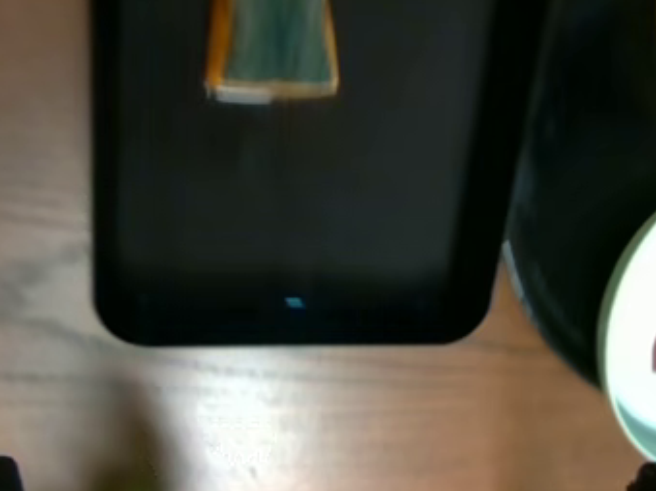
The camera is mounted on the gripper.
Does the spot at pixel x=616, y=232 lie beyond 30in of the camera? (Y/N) N
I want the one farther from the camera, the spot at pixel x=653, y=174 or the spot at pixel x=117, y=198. spot at pixel x=653, y=174
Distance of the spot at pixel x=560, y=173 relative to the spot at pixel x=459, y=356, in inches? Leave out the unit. 4.5
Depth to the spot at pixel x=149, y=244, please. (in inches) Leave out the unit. 11.6
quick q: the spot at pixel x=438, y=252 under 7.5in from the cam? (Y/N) N
